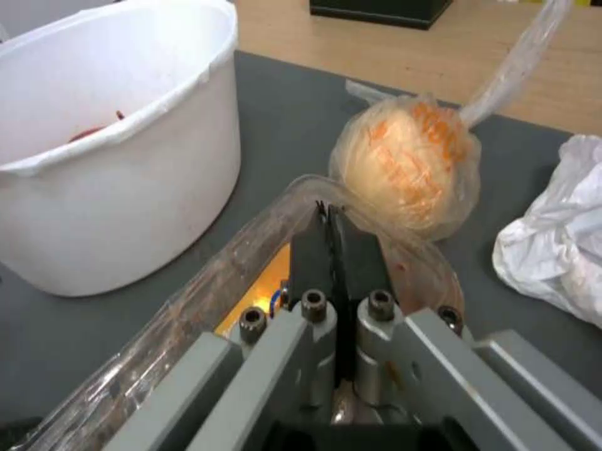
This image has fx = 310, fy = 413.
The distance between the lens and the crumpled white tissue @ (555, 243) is 0.166 metres.
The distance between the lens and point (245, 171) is 0.277 metres.
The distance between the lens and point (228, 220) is 0.245 metres.
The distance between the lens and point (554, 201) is 0.176 metres.
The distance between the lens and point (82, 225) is 0.164 metres.
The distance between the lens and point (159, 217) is 0.190 metres.
